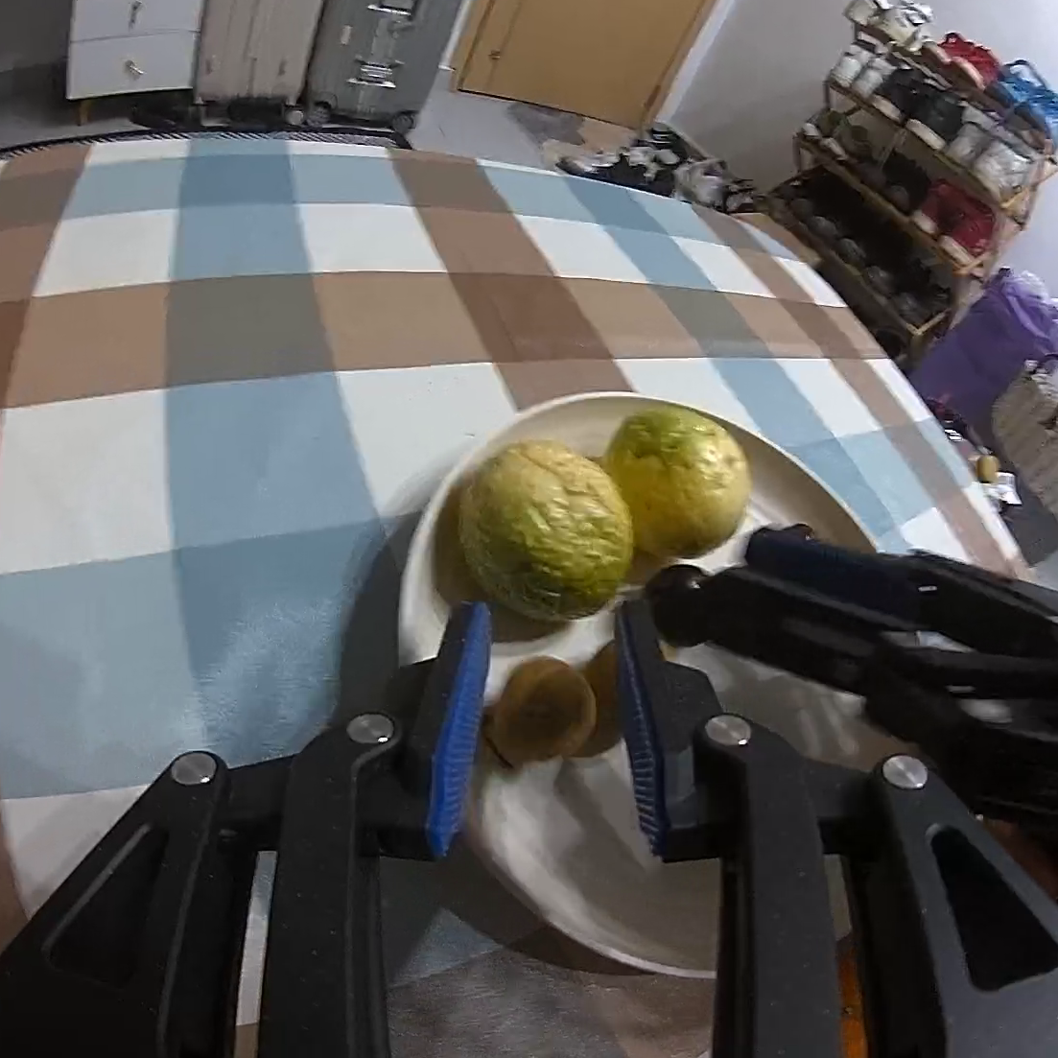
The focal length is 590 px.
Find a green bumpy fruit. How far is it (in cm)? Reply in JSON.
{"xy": [545, 527], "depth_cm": 16.3}
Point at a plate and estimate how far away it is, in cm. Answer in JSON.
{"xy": [555, 830], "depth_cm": 15.0}
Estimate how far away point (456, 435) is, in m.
0.242
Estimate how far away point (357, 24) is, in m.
1.257
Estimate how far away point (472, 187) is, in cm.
39.4
